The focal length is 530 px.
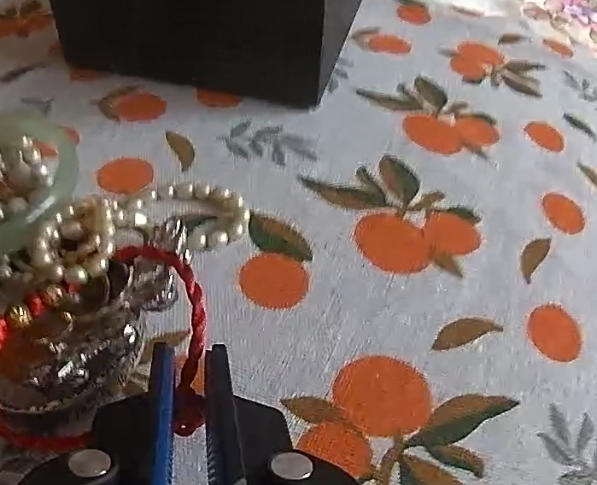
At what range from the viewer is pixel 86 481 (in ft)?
0.23

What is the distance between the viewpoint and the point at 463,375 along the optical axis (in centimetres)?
14.4

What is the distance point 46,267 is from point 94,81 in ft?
0.43

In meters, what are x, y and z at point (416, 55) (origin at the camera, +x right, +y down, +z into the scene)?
(0.063, -0.093, 0.254)

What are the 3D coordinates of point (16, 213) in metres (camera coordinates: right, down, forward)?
(-0.083, -0.008, 0.141)

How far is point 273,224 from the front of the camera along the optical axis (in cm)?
17.4

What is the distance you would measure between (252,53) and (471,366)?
0.14 m

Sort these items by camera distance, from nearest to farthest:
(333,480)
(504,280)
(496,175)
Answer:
(333,480), (504,280), (496,175)

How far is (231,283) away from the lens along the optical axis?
15.7 centimetres

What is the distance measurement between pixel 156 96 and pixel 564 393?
0.20m

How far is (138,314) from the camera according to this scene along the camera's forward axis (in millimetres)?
125

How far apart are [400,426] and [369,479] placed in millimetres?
17

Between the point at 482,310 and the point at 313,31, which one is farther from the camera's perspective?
the point at 313,31

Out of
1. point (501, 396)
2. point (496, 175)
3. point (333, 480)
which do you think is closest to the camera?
point (333, 480)

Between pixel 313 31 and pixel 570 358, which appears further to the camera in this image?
pixel 313 31

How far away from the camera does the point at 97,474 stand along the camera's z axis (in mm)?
71

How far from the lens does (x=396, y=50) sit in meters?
0.26

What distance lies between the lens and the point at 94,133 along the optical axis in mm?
198

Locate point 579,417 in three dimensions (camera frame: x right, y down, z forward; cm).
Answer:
(8.7, 5.1, 13.7)

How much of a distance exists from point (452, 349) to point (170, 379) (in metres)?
0.09

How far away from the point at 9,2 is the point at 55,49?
3.79 inches

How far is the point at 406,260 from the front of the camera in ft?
0.56

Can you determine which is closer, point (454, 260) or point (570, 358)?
point (570, 358)
